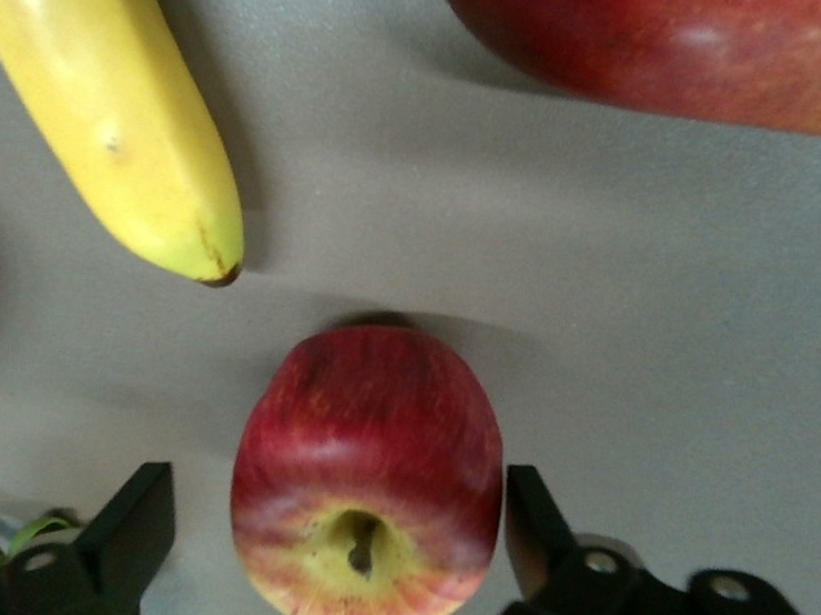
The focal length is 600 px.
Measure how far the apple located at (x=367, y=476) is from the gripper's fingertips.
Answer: 4.8 centimetres.
